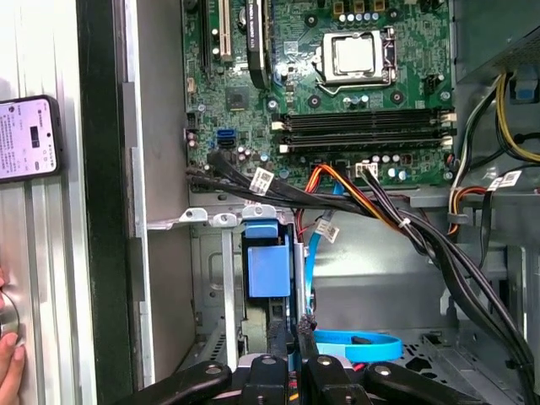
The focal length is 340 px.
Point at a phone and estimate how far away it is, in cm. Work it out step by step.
Pixel: (24, 139)
Endpoints: (31, 97), (31, 175)
Size in pixels = 175 - 97 = 78 px
True size ≈ 7.7 cm
Depth = focal length × true size / size in pixels = 340 × 7.7 / 78 = 33.6 cm
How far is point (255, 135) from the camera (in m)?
0.309
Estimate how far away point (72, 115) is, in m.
0.335
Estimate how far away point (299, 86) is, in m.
0.307
